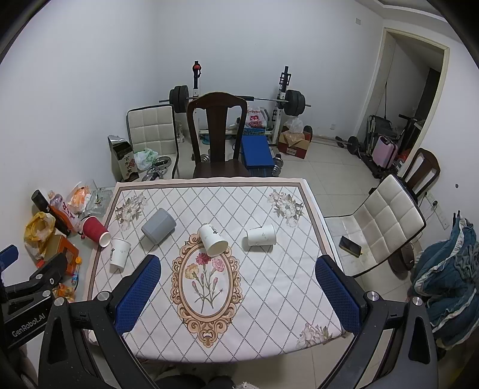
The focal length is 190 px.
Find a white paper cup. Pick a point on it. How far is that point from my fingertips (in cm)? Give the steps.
Where the fingertips would meet: at (239, 253), depth: about 12.9 cm
White paper cup: at (212, 239), depth: about 54.4 cm
Ahead = object depth - fingertip depth = 54.4 - 12.9 = 41.5 cm
Right of the fingertips: about -7.9 cm
Down from the fingertips: about 7.4 cm
Total distance = sqrt(ahead^2 + right^2 + down^2) = sqrt(41.5^2 + (-7.9)^2 + 7.4^2) = 42.9 cm
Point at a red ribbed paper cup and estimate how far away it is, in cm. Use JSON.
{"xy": [95, 229], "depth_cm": 51.8}
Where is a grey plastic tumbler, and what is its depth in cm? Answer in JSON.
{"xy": [159, 226], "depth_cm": 55.6}
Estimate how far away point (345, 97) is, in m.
2.053
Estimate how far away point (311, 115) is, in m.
2.321
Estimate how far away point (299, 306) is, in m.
0.479
